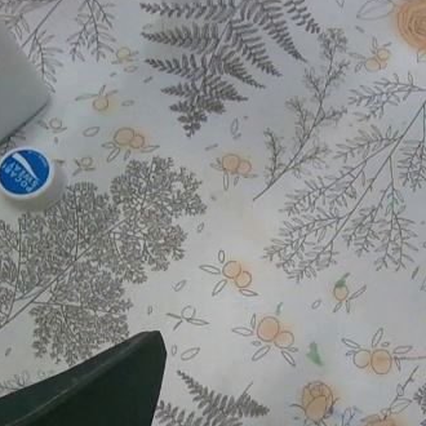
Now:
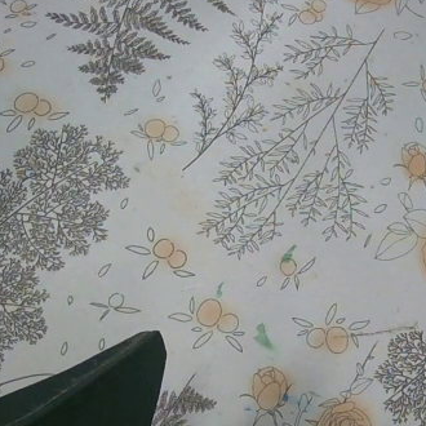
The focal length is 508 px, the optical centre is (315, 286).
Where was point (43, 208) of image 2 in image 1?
[132, 228]
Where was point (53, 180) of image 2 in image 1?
[142, 204]
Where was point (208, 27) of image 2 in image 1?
[282, 73]
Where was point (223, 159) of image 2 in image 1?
[289, 192]
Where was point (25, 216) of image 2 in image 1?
[117, 234]
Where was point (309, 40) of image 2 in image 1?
[372, 86]
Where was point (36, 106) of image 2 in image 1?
[132, 140]
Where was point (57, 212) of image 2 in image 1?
[143, 232]
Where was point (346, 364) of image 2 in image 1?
[388, 385]
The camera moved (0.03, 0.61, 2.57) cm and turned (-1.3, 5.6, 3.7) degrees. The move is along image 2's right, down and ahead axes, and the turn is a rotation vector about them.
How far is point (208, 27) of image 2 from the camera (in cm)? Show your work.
In image 1: (282, 73)
Lens distortion: small
With the camera's turn undone = (282, 73) rotated by (1.3, -5.6, -3.7) degrees = (217, 61)
Shift in y = 61 − 27 = 34 px
Pixels from centre = 61 − 286 = -225 px
Depth = (focal length × move down − pixels from centre × move ahead) / shift = (508 × 0.61 − (-225) × 2.57) / 34 = (309.88 − (-578.25)) / 34 = 888.13 / 34 = 26.1 cm
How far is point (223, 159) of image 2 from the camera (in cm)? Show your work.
In image 1: (289, 192)
Lens distortion: small
With the camera's turn undone = (289, 192) rotated by (1.3, -5.6, -3.7) degrees = (232, 182)
Shift in y = 182 − 159 = 23 px
Pixels from centre = 182 − 286 = -104 px
Depth = (focal length × move down − pixels from centre × move ahead) / shift = (508 × 0.61 − (-104) × 2.57) / 23 = (309.88 − (-267.28)) / 23 = 577.16 / 23 = 25.1 cm
